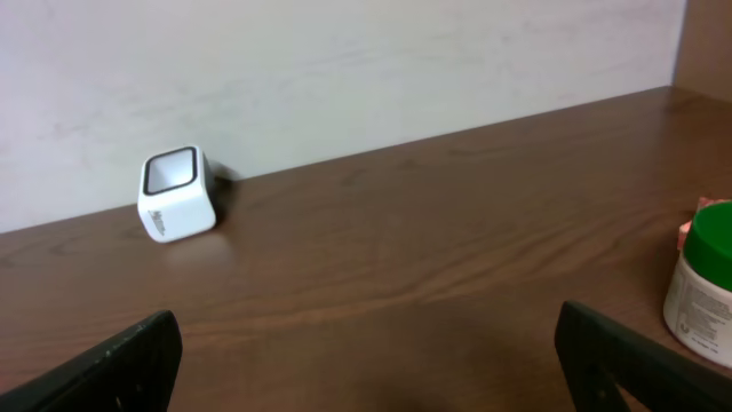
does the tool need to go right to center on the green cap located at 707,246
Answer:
Yes.
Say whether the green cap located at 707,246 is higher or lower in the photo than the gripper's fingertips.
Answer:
Higher.
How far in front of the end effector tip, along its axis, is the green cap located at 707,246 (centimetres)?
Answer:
11.4 centimetres.
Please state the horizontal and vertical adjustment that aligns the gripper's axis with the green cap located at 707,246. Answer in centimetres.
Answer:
Right by 19.9 centimetres, down by 4.0 centimetres.
